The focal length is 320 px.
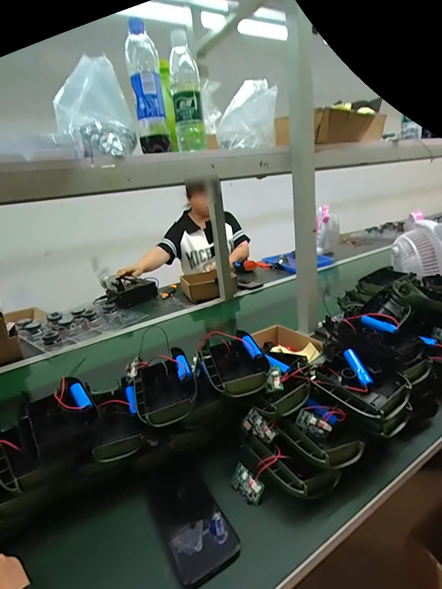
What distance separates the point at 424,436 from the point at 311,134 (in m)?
0.656

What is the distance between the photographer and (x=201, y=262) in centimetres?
178.6

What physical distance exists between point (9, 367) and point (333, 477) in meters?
0.924

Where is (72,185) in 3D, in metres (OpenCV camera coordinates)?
(-0.259, -0.191, 0.563)

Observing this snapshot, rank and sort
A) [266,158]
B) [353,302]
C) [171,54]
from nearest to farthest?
[171,54] < [266,158] < [353,302]

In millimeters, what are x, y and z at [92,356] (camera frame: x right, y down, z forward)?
(-414, 200, 1040)

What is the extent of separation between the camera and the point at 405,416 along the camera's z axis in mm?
490

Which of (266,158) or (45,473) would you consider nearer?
(45,473)

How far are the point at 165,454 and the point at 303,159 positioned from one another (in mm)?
689

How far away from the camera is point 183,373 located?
517 mm

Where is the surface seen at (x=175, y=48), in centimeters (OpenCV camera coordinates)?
(-9.2, -49.1, 64.4)

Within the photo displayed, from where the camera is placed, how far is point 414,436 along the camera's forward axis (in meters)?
0.524

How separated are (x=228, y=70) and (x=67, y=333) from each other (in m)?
1.033

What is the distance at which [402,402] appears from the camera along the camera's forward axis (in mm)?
465

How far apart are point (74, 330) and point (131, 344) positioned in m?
0.219

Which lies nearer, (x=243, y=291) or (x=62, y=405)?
(x=62, y=405)

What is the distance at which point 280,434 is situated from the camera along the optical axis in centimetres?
48.9

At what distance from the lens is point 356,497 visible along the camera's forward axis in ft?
1.439

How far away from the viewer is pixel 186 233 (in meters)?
1.763

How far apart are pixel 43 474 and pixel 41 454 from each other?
3.8 centimetres

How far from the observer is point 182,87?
26.99 inches

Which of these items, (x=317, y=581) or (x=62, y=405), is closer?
(x=62, y=405)

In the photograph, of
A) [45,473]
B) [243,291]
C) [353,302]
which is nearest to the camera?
[45,473]
